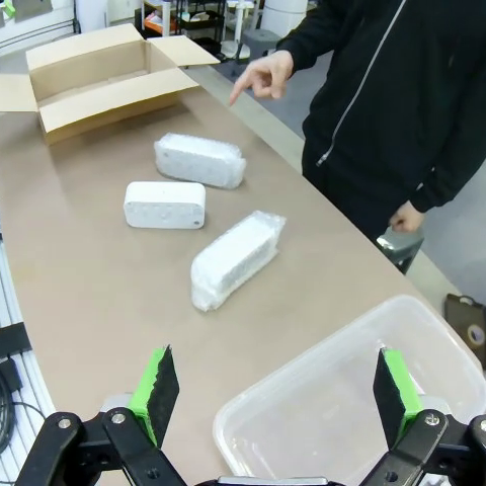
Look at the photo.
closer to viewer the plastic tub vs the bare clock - the plastic tub
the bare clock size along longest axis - 0.135 metres
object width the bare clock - 0.080 metres
